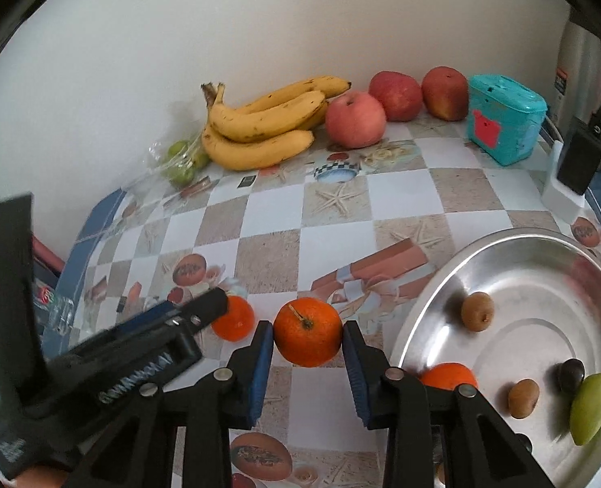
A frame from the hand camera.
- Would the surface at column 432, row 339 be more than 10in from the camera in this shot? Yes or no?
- No.
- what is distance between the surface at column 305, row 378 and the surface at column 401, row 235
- 5in.
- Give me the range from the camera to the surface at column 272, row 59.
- 12in.
